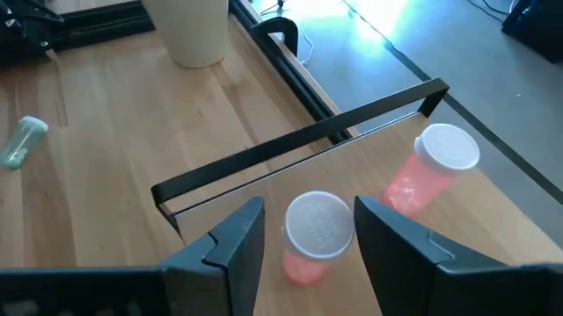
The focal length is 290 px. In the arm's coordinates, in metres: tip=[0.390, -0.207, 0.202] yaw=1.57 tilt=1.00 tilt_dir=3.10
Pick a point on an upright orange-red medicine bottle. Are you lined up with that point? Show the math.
Upright orange-red medicine bottle: at (315, 235)
Spot straight below the gripper: (314, 206)
Gap right in the image ≈ 0.000 m
Gap up in the image ≈ -0.011 m
Image right, in the arm's axes = (cos(yaw), sin(yaw)) = (cos(1.57), sin(1.57)) = (0.001, 1.000)
Image up, in the arm's axes = (-sin(yaw), cos(yaw)) = (-1.000, 0.001)
Move = gap right × image right + gap up × image up = 0.000 × (0.001, 1.000) + (-0.011) × (-1.000, 0.001) = (0.011, 0.000) m
Target = tip + move = (0.390, -0.207) + (0.011, 0.000) = (0.401, -0.207) m
Distance to move = √(0.011² + 0.000²) = 0.011 m
Lined up (within 0.02 m)? 0.011 < 0.02, so yes
